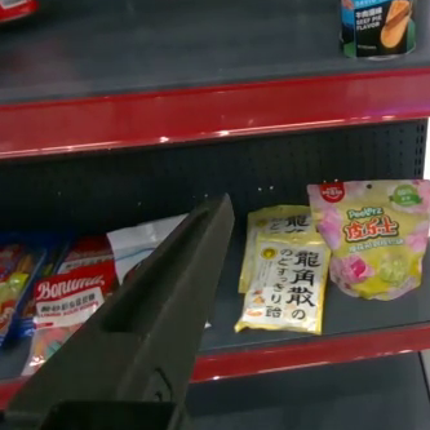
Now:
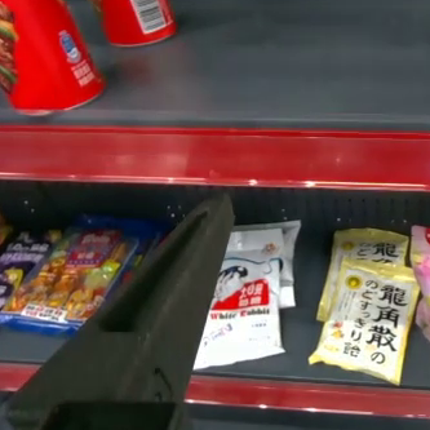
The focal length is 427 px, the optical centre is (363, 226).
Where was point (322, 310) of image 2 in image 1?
[242, 283]
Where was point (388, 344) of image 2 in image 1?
[306, 301]
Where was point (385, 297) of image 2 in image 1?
[300, 262]
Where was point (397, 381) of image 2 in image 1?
[318, 331]
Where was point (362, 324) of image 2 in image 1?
[280, 288]
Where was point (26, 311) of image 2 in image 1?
out of view
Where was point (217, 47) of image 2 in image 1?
[89, 34]
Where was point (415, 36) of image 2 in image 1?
[274, 10]
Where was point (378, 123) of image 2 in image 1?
[236, 76]
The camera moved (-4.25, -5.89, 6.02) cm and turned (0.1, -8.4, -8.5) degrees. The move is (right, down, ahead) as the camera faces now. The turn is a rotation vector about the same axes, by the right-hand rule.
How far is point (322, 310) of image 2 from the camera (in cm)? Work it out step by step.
Same point in image 1: (242, 283)
Lens distortion: small
With the camera's turn undone = (242, 283) rotated by (-0.1, 8.4, 8.5) degrees = (300, 269)
Shift in y = 269 - 310 = -41 px
Pixels from centre = 269 - 226 = 43 px
Depth = (focal length * move down - pixels from centre * move ahead) / shift = (427 * (-5.89) - 43 * 6.02) / (-41) = (-2515.03 - 258.86) / (-41) = -2773.89 / (-41) = 67.7 cm
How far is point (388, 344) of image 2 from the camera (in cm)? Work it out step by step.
Same point in image 1: (306, 301)
Lens distortion: small
With the camera's turn undone = (306, 301) rotated by (-0.1, 8.4, 8.5) degrees = (358, 296)
Shift in y = 296 - 344 = -48 px
Pixels from centre = 296 - 226 = 70 px
Depth = (focal length * move down - pixels from centre * move ahead) / shift = (427 * (-5.89) - 70 * 6.02) / (-48) = (-2515.03 - 421.4) / (-48) = -2936.43 / (-48) = 61.2 cm
